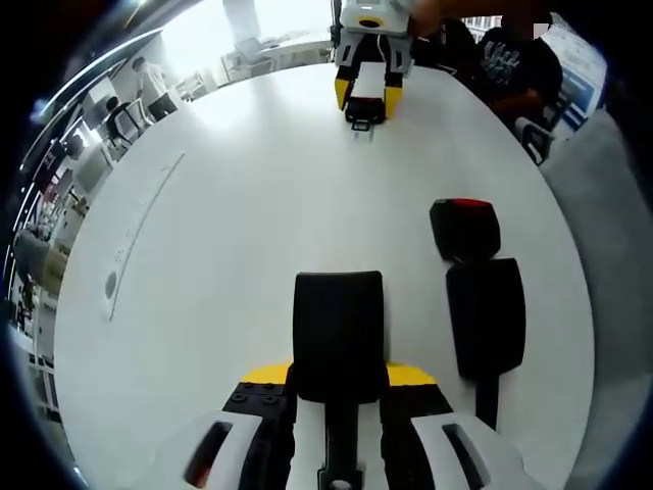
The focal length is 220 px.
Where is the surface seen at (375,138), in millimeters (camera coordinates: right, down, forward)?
(50, -150, 230)

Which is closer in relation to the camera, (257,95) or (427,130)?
(427,130)

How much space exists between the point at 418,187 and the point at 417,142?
0.082 metres

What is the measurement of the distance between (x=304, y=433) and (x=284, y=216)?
0.178 meters

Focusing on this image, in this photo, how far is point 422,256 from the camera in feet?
0.527

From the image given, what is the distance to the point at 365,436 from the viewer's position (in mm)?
110

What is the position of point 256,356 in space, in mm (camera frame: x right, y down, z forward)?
(-57, 70, 140)

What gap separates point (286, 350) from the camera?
0.461 feet

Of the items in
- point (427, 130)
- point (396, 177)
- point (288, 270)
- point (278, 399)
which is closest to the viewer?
point (278, 399)

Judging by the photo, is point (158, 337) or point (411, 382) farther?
point (158, 337)

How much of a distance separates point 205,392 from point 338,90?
0.364m

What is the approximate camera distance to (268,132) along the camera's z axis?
0.871ft

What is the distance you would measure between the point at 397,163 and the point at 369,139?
0.181ft

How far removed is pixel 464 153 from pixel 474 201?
0.413 feet

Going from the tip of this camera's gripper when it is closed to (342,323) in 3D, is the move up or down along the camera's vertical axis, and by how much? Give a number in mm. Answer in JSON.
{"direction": "up", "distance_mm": 27}

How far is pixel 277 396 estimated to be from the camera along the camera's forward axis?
0.233ft

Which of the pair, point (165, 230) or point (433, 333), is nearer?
point (433, 333)

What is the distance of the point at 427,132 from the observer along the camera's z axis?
0.759ft

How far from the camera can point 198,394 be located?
128 millimetres

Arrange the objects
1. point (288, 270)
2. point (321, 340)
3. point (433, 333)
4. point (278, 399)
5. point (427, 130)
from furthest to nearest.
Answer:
point (427, 130) > point (288, 270) > point (433, 333) > point (321, 340) > point (278, 399)

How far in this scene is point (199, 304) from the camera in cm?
16.2

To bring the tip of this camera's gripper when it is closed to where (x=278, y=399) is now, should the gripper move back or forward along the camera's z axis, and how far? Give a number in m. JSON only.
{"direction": "back", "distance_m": 0.047}

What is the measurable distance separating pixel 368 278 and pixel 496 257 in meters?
0.130

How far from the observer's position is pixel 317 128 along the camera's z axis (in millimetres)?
253

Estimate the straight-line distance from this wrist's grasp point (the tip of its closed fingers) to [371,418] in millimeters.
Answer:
50

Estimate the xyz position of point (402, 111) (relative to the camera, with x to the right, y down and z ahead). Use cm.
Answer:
(10.3, -22.8, 25.9)

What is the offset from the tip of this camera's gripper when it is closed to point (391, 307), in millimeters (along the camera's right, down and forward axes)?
(36, -26, 31)
